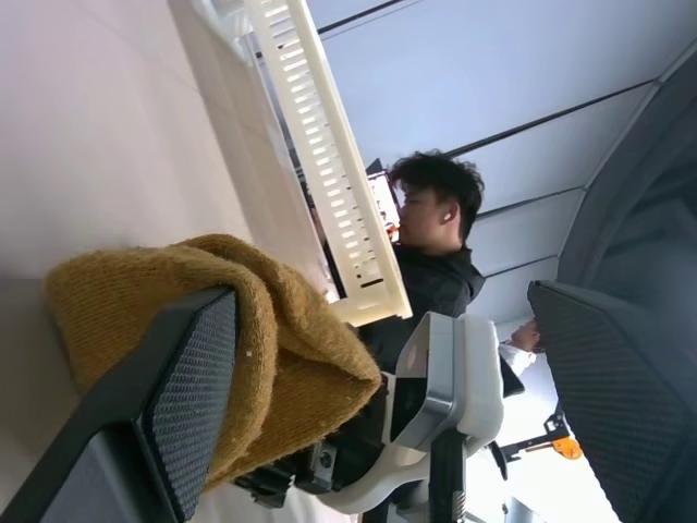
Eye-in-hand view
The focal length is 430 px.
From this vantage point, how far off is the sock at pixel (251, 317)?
9.9 cm
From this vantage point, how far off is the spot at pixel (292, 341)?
12.9 cm
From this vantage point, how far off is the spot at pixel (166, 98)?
27.9 cm
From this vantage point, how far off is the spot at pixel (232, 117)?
42.9 cm
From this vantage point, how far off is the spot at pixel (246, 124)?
48.4 cm
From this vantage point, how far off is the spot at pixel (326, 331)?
13.1 cm
